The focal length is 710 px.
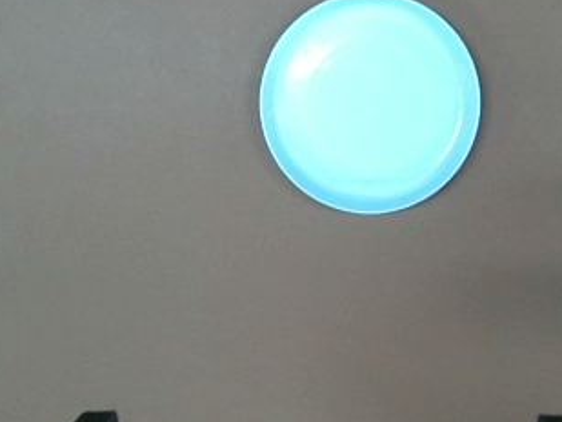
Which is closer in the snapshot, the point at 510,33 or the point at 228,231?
the point at 510,33

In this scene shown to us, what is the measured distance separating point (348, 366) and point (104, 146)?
0.968 feet

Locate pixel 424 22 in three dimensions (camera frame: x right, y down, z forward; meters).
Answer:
(0.119, -0.156, 0.571)

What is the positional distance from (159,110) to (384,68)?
20.2cm

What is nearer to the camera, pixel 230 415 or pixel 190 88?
pixel 190 88

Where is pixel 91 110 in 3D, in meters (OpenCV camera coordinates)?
(-0.165, -0.090, 0.647)

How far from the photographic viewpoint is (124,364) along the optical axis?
0.681 m

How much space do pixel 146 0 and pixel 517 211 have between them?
14.62 inches

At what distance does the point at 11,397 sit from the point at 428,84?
48.5cm

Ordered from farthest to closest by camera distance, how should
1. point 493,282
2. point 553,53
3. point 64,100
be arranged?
1. point 64,100
2. point 493,282
3. point 553,53

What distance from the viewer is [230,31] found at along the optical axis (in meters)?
0.615

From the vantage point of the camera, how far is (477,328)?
0.620 metres

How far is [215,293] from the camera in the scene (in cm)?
65.5

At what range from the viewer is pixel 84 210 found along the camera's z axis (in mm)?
663

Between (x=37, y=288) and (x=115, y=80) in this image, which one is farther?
(x=37, y=288)

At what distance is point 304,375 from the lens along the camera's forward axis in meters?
0.653

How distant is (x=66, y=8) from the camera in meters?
0.636

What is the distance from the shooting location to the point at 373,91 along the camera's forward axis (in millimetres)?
595

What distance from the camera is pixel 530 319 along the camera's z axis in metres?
0.610

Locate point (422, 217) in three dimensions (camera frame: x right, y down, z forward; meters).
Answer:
(0.125, 0.006, 0.612)

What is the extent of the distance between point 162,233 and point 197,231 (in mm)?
32

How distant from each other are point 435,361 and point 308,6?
334 millimetres

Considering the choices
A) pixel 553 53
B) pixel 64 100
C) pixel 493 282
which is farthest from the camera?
pixel 64 100
